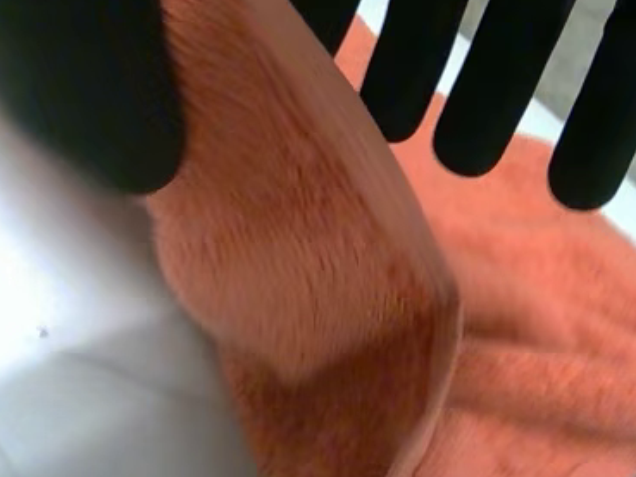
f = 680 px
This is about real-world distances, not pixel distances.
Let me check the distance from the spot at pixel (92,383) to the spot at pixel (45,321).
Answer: I'd say 2.6cm.
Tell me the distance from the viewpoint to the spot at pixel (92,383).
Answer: Approximately 21.6cm.
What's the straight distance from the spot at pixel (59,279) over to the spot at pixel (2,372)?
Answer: Best guess: 3.6cm.
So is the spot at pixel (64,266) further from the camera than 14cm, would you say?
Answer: yes
